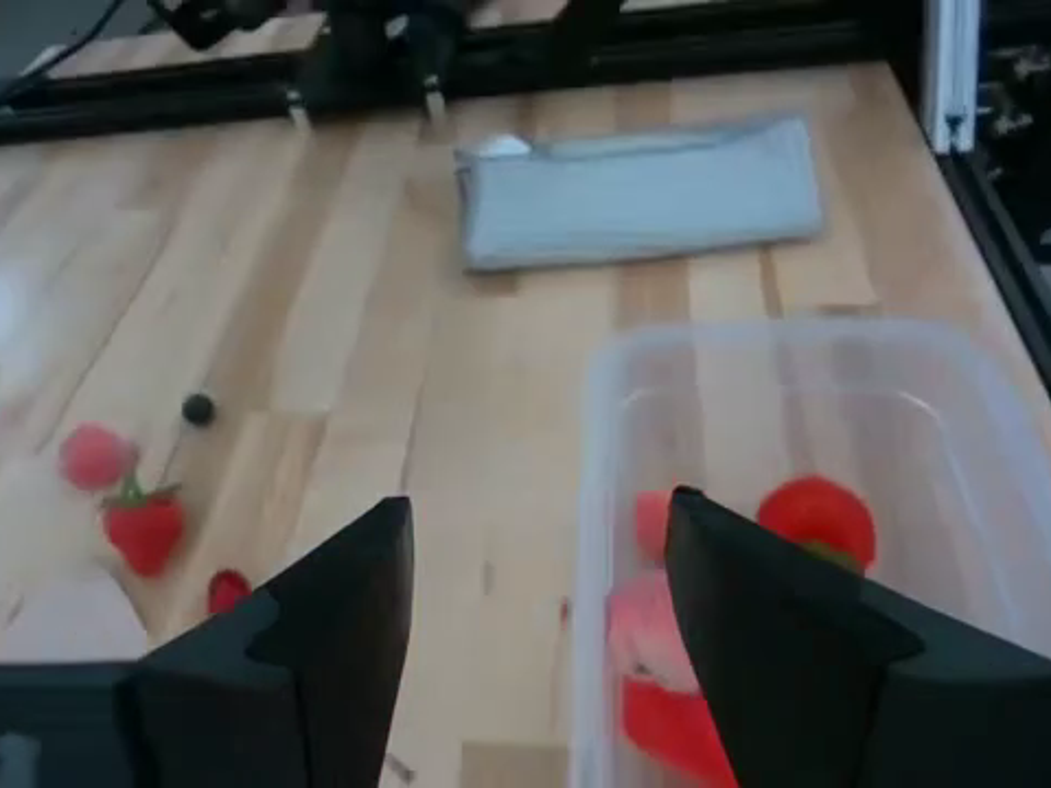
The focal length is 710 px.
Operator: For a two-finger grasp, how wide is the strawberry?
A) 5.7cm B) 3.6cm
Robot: B) 3.6cm
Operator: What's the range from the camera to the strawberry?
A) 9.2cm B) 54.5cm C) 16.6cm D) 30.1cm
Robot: D) 30.1cm
